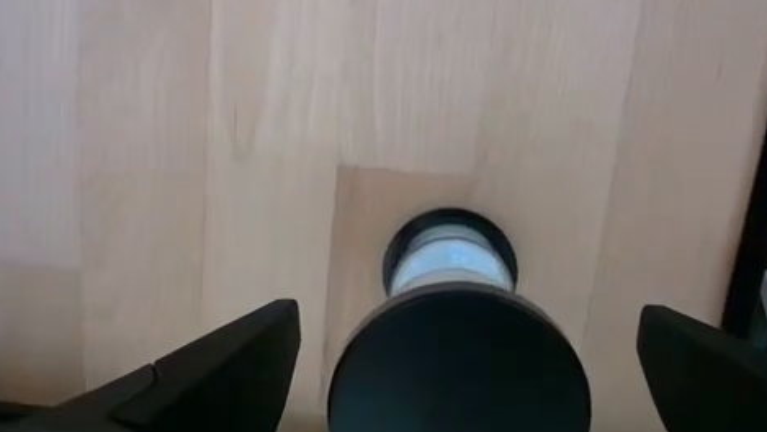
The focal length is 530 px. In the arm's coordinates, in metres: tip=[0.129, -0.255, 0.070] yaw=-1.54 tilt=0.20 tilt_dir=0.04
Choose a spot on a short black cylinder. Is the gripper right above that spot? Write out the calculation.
Short black cylinder: at (458, 400)
Going straight down, the gripper lands at: (465, 324)
Error right in the picture: about -0.003 m
Error up in the picture: about -0.005 m
Picture right, in the arm's axes = (cos(yaw), sin(yaw)) = (cos(-1.54), sin(-1.54)) = (0.031, -1.000)
Picture up, in the arm's axes = (-sin(yaw), cos(yaw)) = (1.000, 0.031)
Move = error right * picture right + error up * picture up = -0.003 * (0.031, -1.000) + (-0.005) * (1.000, 0.031) = (-0.005, 0.003) m
Goal = tip + move = (0.129, -0.255) + (-0.005, 0.003) = (0.124, -0.252) m
Length of the move = sqrt((-0.005)^2 + 0.003^2) = 0.006 m
Lined up (within 0.02 m)? 0.006 < 0.02, so yes
